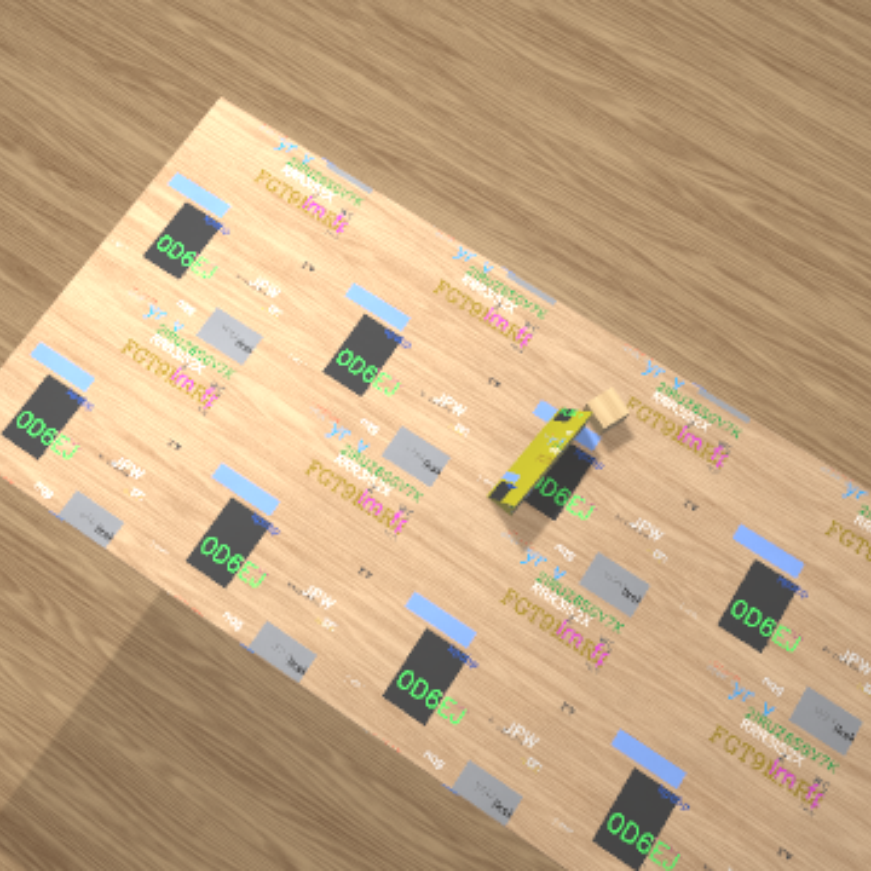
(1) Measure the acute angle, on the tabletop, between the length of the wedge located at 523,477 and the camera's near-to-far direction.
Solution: approximately 42 degrees
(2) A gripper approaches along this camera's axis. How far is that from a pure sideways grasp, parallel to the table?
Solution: approximately 76 degrees
